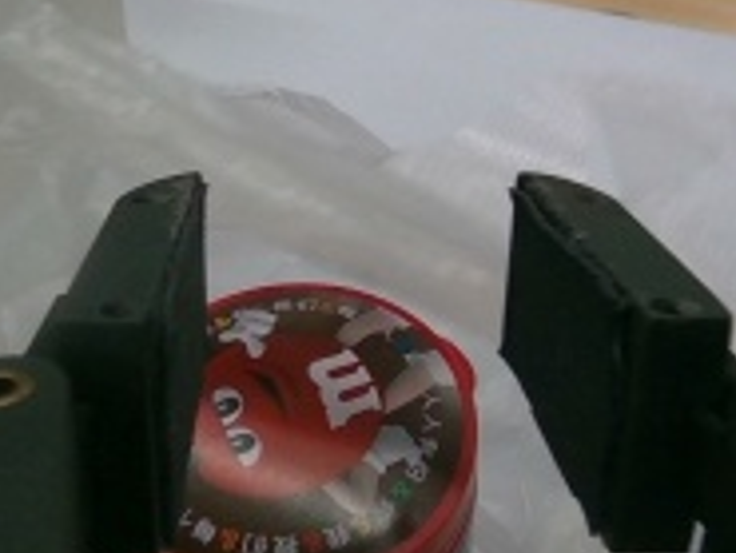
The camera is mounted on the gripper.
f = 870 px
As the crow flies, the small round red-lidded tub at (324, 475) to point (117, 467) is 0.069 m.
In this image, the depth of point (224, 1) is roughly 0.409 m.
The distance of point (352, 65) from point (256, 300) is about 0.218 m.
